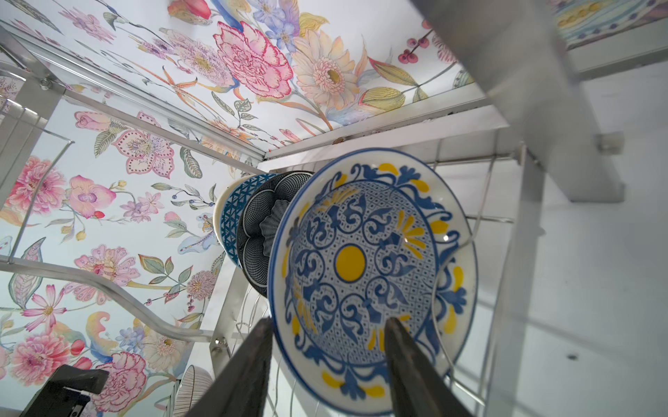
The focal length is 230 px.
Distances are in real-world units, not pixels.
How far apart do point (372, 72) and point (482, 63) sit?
0.819 feet

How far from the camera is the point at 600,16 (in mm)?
161

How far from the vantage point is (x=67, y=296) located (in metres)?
0.61

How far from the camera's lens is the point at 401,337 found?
3.09 inches

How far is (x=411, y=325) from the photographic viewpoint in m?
0.14

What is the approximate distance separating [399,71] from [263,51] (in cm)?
19.3

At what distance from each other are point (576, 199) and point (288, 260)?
16.6cm

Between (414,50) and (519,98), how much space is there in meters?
0.20

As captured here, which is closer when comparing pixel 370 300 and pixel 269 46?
pixel 370 300

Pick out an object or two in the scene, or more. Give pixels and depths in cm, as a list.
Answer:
- yellow-centred bowl (361, 260): 14.0 cm

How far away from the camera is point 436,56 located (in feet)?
0.79

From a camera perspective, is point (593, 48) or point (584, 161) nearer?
point (584, 161)

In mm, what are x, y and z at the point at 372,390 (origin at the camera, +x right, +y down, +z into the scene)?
(22, 85, 110)

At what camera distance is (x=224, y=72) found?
1.381 ft

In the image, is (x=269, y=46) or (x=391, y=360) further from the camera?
(x=269, y=46)

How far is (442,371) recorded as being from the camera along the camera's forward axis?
0.410ft

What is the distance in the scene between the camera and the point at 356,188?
13.4 cm

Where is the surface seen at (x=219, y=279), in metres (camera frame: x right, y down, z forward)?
(-0.329, 0.240, 0.723)
